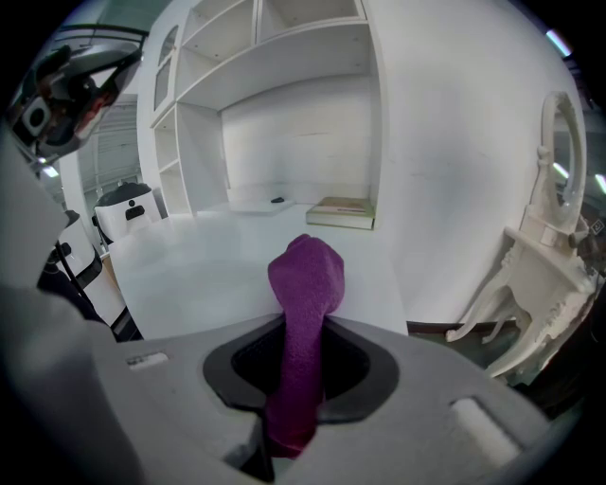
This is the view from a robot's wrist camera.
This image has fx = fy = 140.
Prompt: Has the surface at column 288, row 216 got more than 180 mm of space between it and the camera?
Response: Yep

Prompt: depth of the surface at column 210, row 126
Use mm. Use a full sentence.
Response: By my estimate, the surface at column 210, row 126 is 488 mm from the camera.

Prompt: Checking: how far is the purple cloth @ column 305, row 275 from the surface at column 355, row 291 (mm)? Use a full sentence.
Response: The purple cloth @ column 305, row 275 and the surface at column 355, row 291 sit about 81 mm from each other.

Prompt: Is the purple cloth @ column 305, row 275 less than 200 mm from the camera?
Response: Yep

Prompt: Estimate how far the surface at column 274, row 166 lies from the surface at column 221, row 270 in the physical scene. Use mm. Use a full sentence.
Response: A string stretched from the surface at column 221, row 270 to the surface at column 274, row 166 would measure 521 mm.

